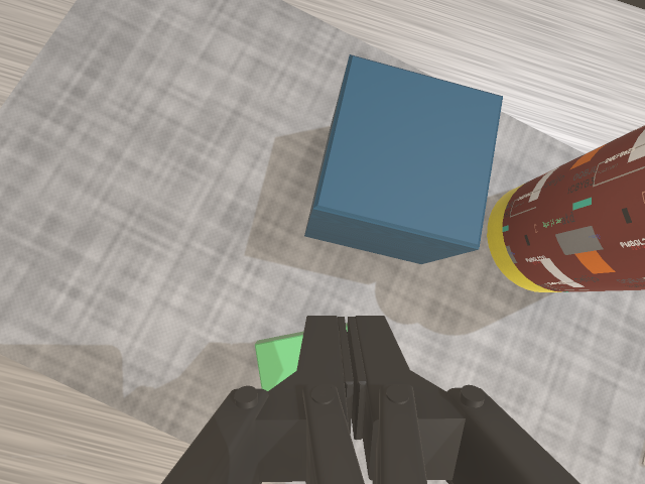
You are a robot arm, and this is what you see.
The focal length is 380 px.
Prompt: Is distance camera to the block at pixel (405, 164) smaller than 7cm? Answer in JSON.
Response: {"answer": false}

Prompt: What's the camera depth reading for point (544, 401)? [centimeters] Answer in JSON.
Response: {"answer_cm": 19.4}

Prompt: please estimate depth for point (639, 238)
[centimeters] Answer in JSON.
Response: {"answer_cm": 12.1}

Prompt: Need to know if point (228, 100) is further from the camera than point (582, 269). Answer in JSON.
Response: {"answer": true}

